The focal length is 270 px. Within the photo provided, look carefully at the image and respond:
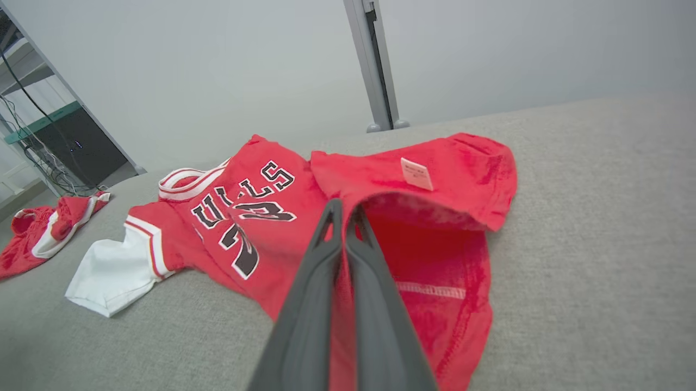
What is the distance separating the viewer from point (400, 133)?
375 millimetres

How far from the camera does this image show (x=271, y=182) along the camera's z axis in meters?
0.30

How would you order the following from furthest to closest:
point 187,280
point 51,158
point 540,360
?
1. point 51,158
2. point 187,280
3. point 540,360

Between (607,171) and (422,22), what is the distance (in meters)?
0.45

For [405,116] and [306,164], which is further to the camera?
[405,116]

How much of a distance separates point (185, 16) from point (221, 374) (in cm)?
76.6

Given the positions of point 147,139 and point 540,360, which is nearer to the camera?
point 540,360

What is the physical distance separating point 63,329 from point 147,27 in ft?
2.40

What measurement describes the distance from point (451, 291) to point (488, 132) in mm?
223

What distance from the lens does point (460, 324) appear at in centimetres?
15.1

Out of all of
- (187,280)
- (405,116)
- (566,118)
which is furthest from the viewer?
(405,116)

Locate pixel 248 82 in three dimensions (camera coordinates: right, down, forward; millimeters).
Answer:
(-260, -291, 694)

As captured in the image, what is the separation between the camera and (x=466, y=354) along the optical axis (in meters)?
0.14

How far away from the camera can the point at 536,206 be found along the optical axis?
0.669 feet

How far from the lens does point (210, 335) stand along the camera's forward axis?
197mm

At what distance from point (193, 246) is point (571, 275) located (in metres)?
0.31

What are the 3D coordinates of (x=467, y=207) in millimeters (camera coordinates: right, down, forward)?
(92, 11, 200)

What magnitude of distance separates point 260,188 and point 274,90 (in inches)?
18.88

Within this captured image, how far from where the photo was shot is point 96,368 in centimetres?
20.4

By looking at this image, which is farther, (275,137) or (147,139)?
(147,139)

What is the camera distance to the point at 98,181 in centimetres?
174.0

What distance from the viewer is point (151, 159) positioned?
100.2 centimetres

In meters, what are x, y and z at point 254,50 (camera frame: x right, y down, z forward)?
(-0.225, -0.344, 0.636)
